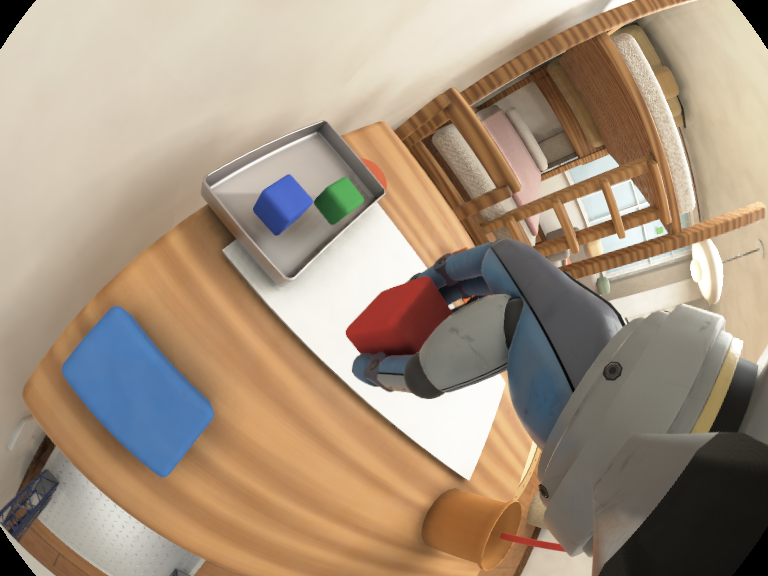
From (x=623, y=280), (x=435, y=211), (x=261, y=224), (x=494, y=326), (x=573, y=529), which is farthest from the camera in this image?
(x=623, y=280)

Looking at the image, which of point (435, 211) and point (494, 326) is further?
point (435, 211)

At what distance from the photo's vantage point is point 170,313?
0.197 metres

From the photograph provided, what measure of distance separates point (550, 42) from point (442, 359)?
1409 mm

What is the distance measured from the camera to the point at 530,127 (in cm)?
279.1

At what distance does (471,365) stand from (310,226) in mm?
268

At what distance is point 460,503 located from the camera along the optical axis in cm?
31.3

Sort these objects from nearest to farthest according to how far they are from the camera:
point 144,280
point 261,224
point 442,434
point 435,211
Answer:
1. point 144,280
2. point 261,224
3. point 442,434
4. point 435,211

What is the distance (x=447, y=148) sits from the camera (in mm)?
1397

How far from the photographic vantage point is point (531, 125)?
2766mm

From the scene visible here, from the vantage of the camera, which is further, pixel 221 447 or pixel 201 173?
pixel 201 173

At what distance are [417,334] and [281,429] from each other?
0.685 ft

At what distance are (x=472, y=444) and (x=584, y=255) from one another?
145.11 inches

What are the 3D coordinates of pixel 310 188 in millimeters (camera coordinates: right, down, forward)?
(-91, -123, 313)

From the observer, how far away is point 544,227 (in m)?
3.609

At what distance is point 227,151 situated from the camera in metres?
0.378

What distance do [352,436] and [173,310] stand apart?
9.33 inches

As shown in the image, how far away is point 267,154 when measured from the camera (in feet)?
0.922

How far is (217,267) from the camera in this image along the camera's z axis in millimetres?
236

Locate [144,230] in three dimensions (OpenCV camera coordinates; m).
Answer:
(-0.420, -0.101, 0.340)

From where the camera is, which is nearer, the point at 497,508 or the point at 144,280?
the point at 144,280

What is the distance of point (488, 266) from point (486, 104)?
3.591 meters

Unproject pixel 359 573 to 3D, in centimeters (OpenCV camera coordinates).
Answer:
(-3.4, 39.1, 22.4)
